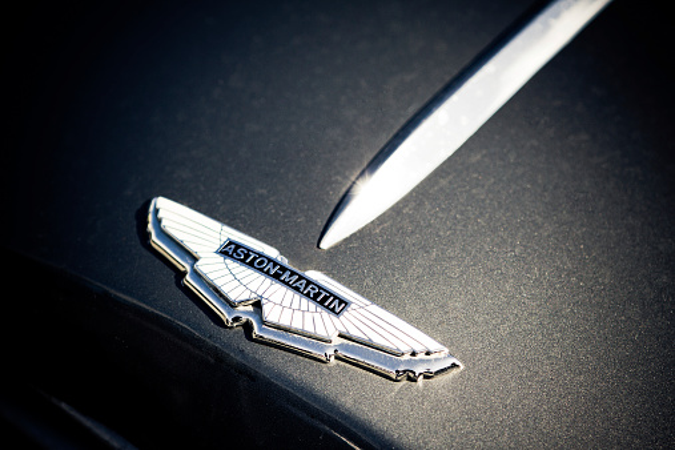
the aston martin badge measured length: 10 cm
